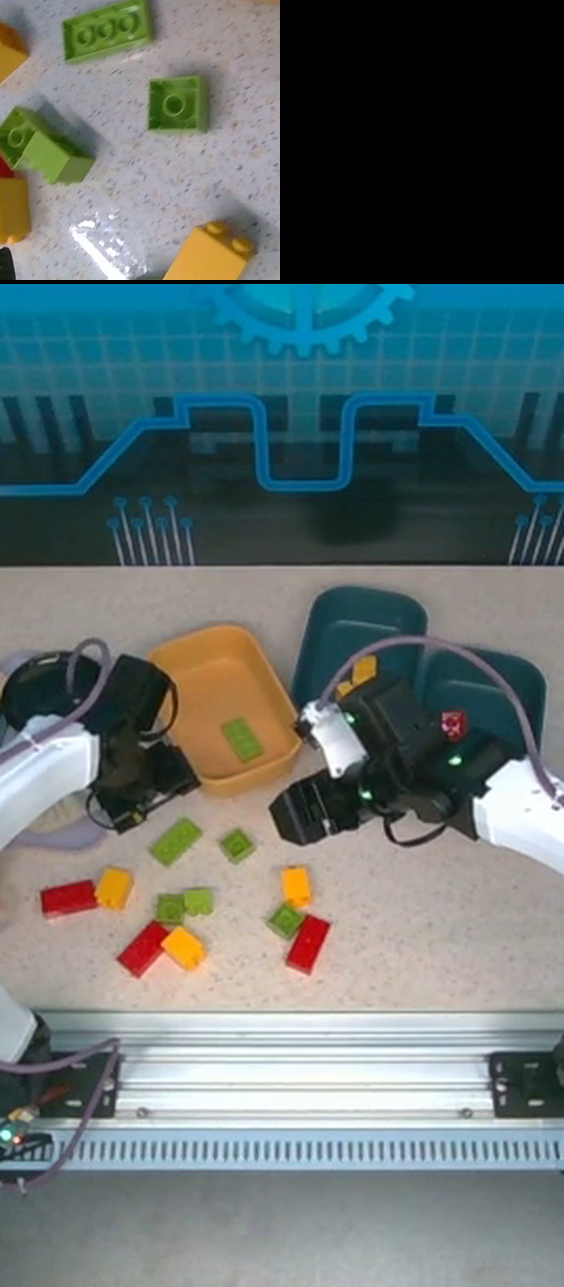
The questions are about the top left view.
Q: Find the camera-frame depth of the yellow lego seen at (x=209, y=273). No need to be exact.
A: Maybe 215 millimeters.
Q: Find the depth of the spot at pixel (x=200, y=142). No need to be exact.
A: Maybe 258 millimeters.
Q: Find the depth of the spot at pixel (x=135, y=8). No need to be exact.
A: Maybe 276 millimeters.
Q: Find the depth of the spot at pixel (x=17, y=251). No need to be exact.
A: Maybe 303 millimeters.
